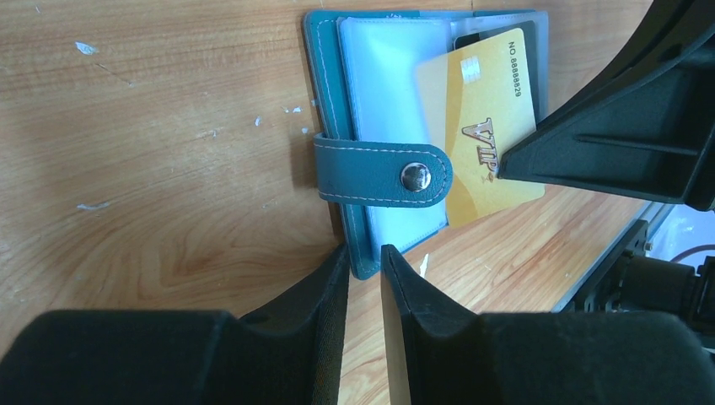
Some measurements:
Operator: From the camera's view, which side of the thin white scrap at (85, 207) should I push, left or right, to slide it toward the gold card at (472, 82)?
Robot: left
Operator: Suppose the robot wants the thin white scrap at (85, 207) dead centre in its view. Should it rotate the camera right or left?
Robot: left
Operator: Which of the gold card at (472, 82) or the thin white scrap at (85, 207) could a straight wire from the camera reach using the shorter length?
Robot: the thin white scrap
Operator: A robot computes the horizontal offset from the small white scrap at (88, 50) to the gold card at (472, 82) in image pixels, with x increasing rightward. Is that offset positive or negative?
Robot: positive
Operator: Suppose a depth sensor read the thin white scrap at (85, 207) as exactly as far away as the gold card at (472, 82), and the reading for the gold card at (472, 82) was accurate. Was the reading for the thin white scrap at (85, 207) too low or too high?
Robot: too high
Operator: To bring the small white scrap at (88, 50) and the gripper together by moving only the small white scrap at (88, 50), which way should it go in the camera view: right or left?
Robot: right
